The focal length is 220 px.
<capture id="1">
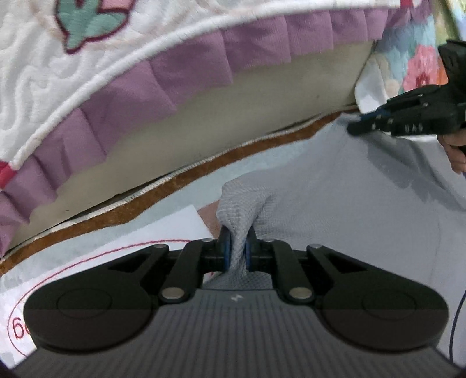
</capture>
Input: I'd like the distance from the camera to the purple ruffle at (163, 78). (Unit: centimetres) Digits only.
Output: 12.7
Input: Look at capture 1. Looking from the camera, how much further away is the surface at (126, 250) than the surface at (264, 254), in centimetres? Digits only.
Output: 8.6
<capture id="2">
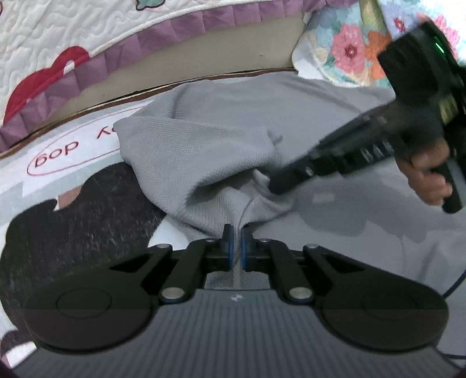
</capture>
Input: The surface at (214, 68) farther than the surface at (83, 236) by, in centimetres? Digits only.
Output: 23.2
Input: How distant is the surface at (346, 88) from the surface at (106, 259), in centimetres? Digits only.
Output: 61.4
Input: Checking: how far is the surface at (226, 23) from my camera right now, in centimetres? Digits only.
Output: 32.0
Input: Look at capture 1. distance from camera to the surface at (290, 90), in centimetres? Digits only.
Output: 22.5
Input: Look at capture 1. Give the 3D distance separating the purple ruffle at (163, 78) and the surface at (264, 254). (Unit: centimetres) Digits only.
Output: 12.4
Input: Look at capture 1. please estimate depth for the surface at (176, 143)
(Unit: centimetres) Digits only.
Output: 19.0
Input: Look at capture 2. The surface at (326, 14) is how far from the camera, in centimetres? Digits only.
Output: 39.0
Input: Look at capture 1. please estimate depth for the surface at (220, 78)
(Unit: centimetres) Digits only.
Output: 14.8
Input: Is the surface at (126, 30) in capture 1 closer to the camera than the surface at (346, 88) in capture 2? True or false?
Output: true
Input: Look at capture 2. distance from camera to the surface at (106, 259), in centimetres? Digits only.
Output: 16.6
